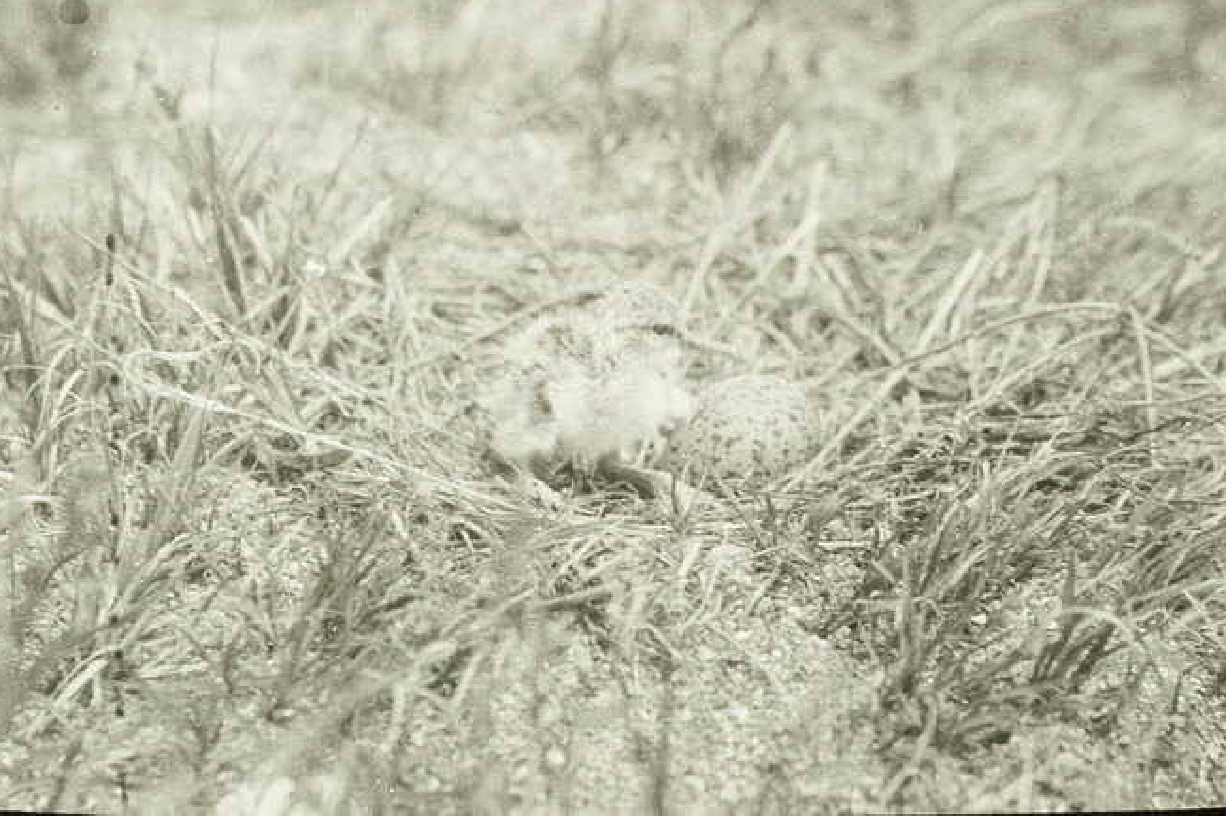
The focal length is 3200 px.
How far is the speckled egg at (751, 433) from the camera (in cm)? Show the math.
Edges: (669, 435), (821, 438)
Physical span ≈ 4.3 cm
Span in pixels = √((821 − 669)² + (438 − 435)²) = 152 px
Depth = focal length × physical span ÷ span in pixels = 3200 × 4.3 ÷ 152 = 90.5 cm
